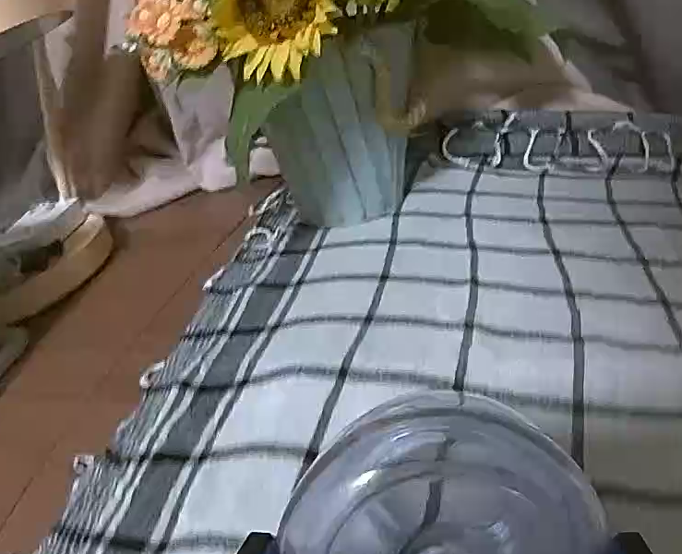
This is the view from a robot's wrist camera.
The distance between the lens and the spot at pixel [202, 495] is 24.4 cm.
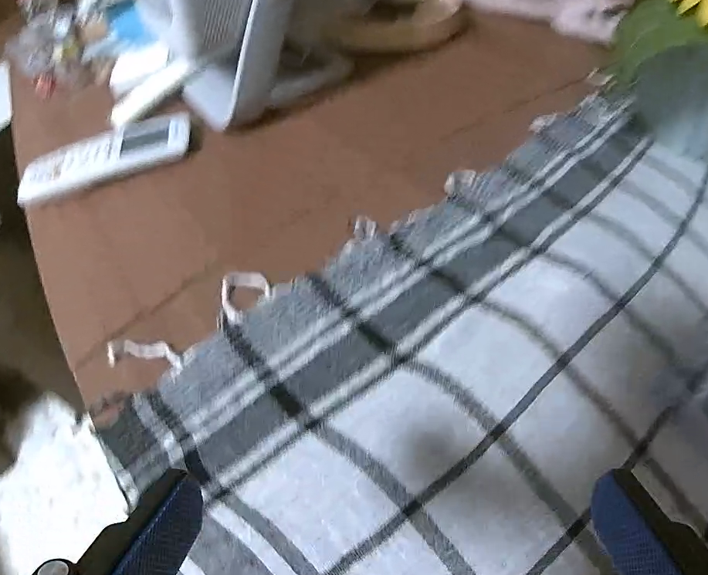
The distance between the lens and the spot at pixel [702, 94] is 27.3 cm.
